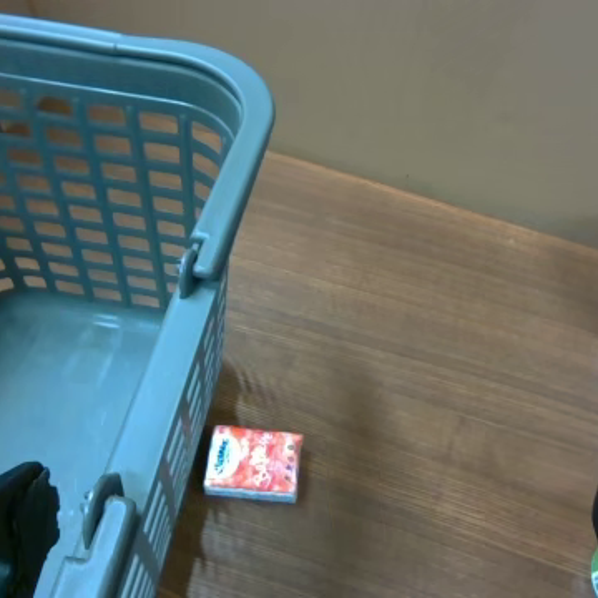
To fit around the small red box seen at (253, 455), the fingers should spread 71 mm.
Measured from the camera, the grey plastic lattice basket seen at (29, 151) is 391 mm away.
